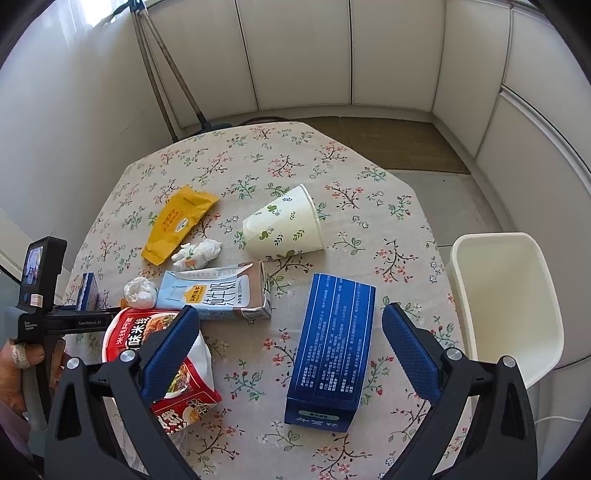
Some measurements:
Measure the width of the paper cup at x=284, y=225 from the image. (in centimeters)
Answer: 8.2 cm
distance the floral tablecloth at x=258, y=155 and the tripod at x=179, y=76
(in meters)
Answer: 0.547 m
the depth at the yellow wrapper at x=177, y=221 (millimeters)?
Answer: 295 mm
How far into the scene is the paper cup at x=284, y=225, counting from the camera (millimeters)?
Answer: 235 mm
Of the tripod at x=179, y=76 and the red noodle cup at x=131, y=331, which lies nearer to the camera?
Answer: the red noodle cup
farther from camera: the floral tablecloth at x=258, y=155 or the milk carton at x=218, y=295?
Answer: the floral tablecloth
